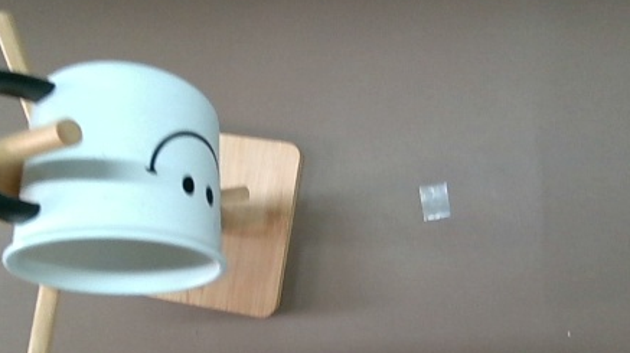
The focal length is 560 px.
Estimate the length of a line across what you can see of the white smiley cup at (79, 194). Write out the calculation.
Actual size ≈ 11.4 cm
Edges: (74, 65), (84, 291)
Apparent size = √((84 − 74)² + (291 − 65)²) = 226 px
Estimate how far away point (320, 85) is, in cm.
51.4
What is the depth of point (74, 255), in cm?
27.3
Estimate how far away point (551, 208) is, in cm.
48.1
